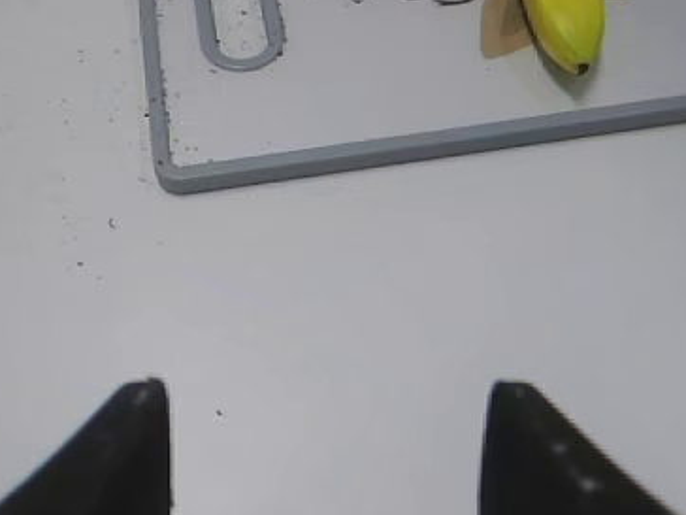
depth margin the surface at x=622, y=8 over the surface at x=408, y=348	7.8 centimeters
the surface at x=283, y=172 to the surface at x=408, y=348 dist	9.6 centimeters
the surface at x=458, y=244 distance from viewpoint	39.1 centimeters
